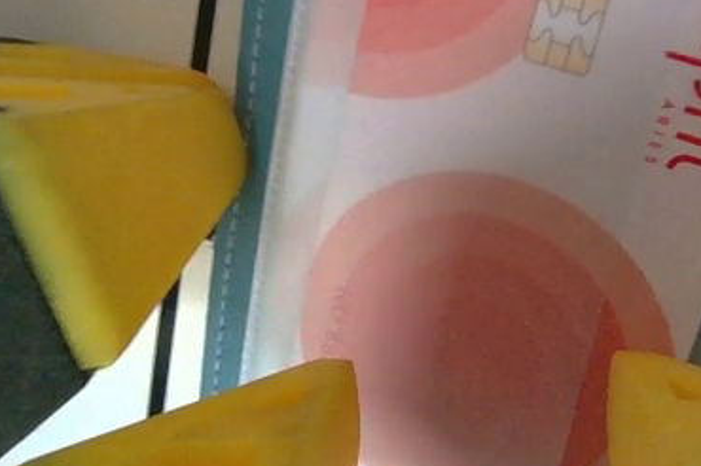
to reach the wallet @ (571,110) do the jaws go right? yes
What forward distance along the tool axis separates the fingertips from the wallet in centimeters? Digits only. 1.8
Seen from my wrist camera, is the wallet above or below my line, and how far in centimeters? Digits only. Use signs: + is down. -3.1
